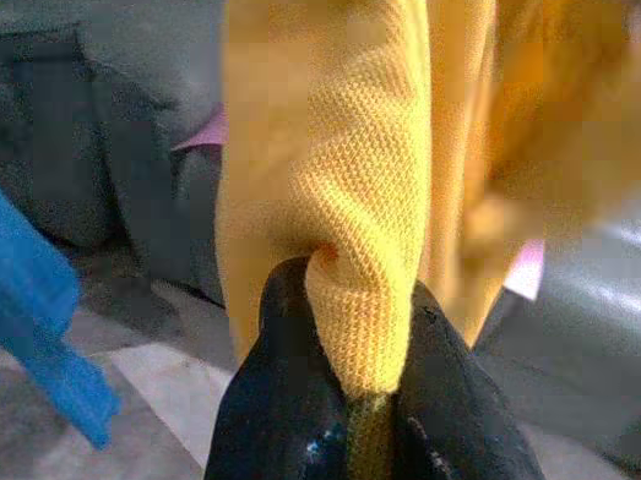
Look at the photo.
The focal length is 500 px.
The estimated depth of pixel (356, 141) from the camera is 0.07 m.
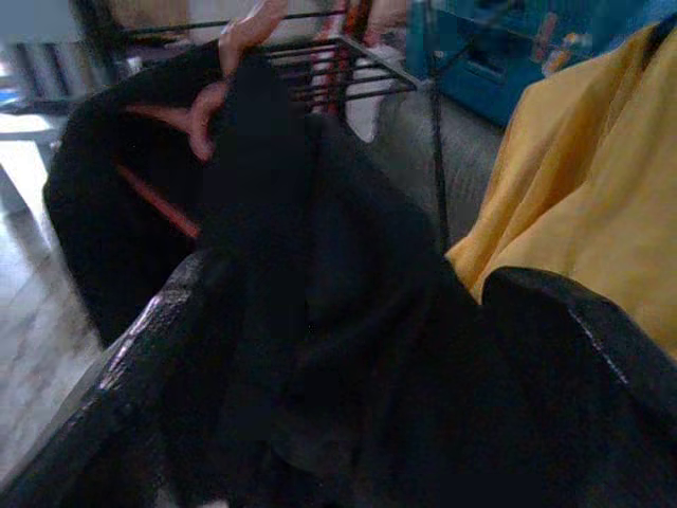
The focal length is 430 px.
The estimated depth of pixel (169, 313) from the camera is 0.07 m.
